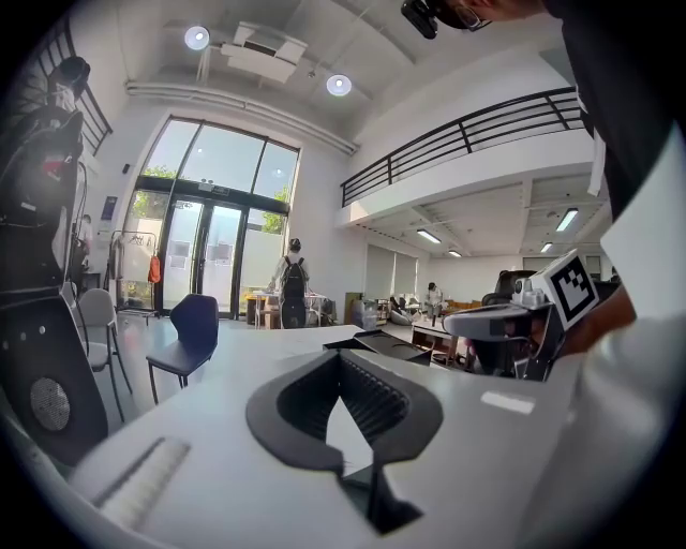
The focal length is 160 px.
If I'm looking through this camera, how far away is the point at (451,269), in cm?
559.6
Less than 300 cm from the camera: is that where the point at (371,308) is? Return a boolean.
False
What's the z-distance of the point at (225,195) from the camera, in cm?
284.7
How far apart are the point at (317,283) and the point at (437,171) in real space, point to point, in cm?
332.8
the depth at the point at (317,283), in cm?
391.3
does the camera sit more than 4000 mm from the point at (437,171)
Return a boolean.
False
